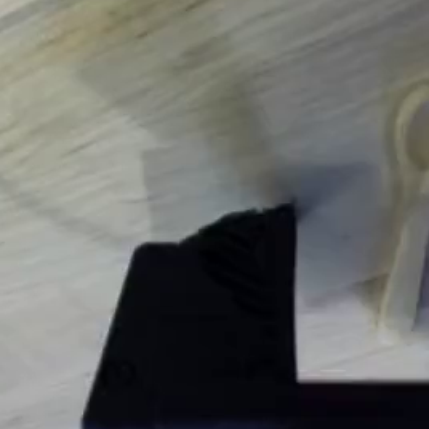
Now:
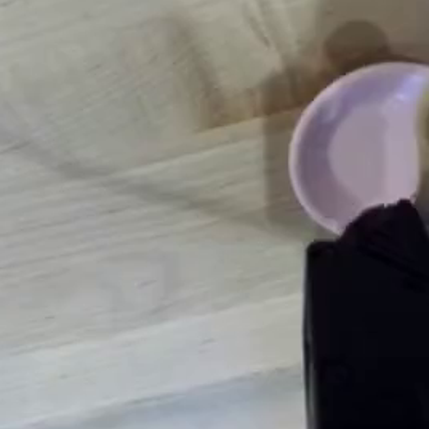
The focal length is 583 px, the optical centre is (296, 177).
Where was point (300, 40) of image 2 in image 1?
out of view
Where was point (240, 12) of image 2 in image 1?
out of view
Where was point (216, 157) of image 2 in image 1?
out of view
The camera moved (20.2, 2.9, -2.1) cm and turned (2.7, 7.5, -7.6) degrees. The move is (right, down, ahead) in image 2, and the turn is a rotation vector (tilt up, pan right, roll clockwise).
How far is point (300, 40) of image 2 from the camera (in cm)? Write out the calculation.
Same point in image 1: out of view, so can't triangulate
Estimated depth ≈ 21.9 cm
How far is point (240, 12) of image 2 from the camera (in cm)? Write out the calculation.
Same point in image 1: out of view, so can't triangulate
Estimated depth ≈ 21.2 cm
